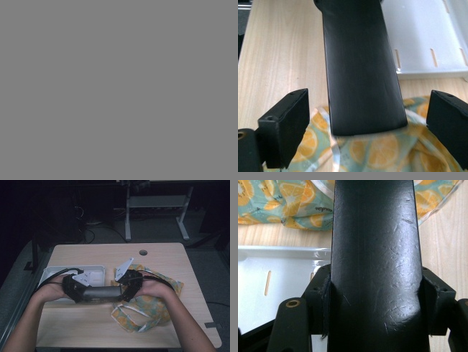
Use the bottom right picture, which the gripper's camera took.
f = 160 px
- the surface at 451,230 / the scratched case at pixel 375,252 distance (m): 0.181
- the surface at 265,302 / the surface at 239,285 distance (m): 0.049
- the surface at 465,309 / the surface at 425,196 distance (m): 0.206
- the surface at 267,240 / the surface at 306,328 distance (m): 0.226
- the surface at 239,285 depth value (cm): 23.0
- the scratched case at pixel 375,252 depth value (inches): 3.4
